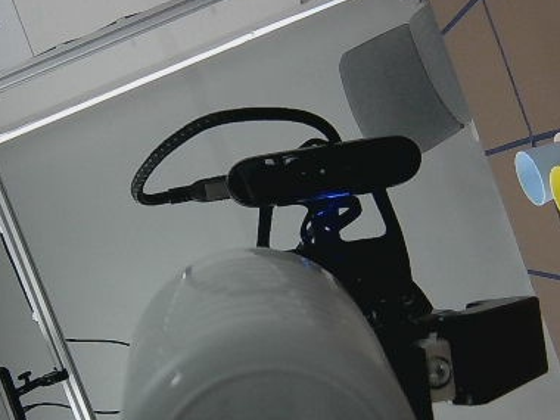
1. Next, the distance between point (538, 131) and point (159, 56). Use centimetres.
169.6 cm
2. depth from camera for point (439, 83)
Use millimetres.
2129 mm
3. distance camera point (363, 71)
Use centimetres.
220.7 cm
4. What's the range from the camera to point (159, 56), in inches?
98.7 in
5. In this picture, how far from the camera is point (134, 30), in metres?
1.336 m
